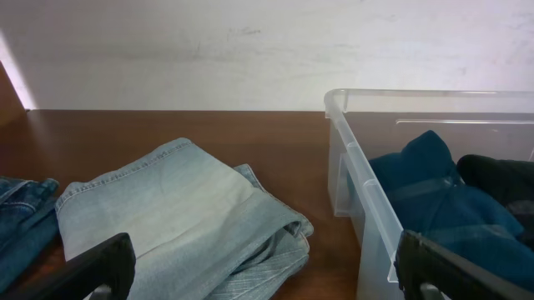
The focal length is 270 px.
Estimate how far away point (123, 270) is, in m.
0.09
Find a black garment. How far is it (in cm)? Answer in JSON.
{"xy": [503, 177], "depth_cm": 26.9}
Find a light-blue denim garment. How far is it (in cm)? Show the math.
Location: (218, 236)
Edges: (57, 218), (305, 218)
Span in pixels = 305 - 57 = 248 px
Real span ≈ 25.7 cm
Depth = focal length * real span / span in pixels = 270 * 25.7 / 248 = 28.0 cm
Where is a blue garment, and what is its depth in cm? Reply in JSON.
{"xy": [444, 208], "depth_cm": 24.2}
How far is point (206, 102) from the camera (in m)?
0.61
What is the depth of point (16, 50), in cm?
55.3
